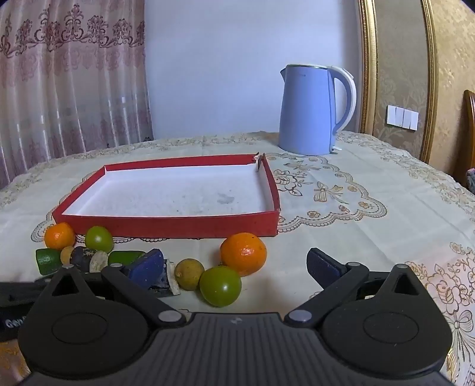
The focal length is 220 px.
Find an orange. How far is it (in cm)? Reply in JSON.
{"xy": [243, 252], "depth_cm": 18.6}
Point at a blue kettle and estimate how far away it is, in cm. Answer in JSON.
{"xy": [309, 129], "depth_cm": 49.9}
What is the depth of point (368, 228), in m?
0.26
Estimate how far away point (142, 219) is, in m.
0.23
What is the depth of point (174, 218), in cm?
23.2
